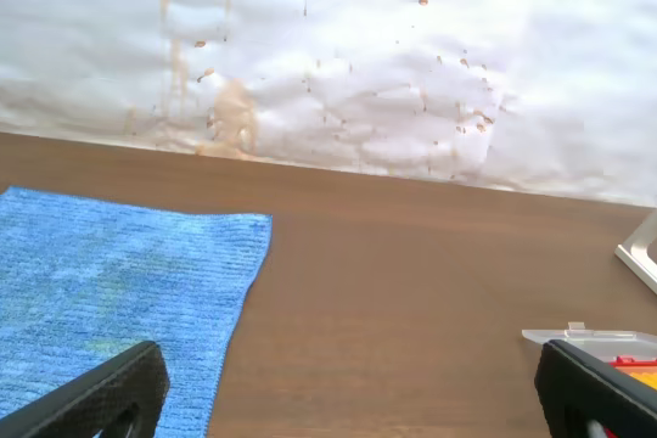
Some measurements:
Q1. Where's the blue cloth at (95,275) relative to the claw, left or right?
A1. left

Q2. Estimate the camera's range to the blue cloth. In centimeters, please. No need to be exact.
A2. 34

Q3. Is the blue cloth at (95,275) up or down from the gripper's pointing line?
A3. down

